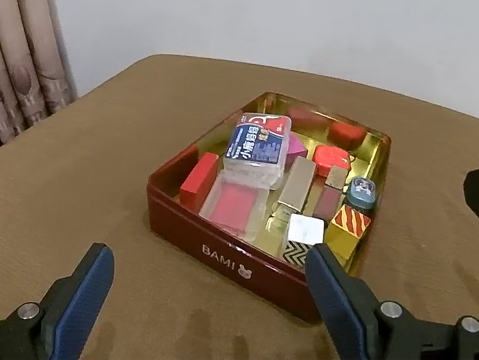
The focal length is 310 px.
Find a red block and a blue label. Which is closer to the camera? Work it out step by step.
Red block: at (194, 190), depth ≈ 23.8 cm
Blue label: at (252, 144), depth ≈ 27.9 cm
Comparison: 23.8 < 27.9
Closer to the camera: red block
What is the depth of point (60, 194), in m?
0.278
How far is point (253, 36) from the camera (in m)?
0.543
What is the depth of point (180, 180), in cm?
25.3
